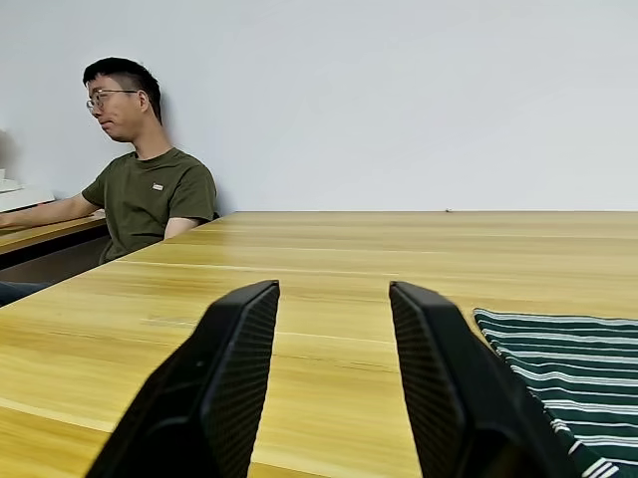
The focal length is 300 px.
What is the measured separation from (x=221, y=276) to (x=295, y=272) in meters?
0.124

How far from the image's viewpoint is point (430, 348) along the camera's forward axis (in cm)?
6.4

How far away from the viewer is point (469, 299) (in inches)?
15.99

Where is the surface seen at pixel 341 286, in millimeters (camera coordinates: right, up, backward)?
(27, -42, -462)

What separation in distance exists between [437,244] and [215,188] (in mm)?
681

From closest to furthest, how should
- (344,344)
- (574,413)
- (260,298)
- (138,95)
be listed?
(260,298), (574,413), (344,344), (138,95)

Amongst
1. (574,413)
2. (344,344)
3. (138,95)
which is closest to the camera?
(574,413)

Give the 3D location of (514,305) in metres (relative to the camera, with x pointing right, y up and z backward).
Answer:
(0.243, -0.059, -0.385)

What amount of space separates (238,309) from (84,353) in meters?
0.356

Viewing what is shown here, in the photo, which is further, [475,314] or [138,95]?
[138,95]

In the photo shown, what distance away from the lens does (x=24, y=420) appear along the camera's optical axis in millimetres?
243

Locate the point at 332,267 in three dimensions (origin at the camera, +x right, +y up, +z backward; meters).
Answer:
(0.015, -0.015, -0.528)

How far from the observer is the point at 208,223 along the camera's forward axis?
2.832 ft

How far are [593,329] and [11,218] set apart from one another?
1.351 metres

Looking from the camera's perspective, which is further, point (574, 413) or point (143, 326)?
point (143, 326)

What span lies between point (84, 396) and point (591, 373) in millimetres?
453

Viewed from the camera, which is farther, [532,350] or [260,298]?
[532,350]

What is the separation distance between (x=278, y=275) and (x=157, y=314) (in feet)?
0.609

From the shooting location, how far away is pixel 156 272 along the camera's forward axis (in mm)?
531

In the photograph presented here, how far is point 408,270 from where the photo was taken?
1.668ft

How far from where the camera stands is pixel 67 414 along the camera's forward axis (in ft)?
0.820

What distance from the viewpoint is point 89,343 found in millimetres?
340

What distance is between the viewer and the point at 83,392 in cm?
27.3
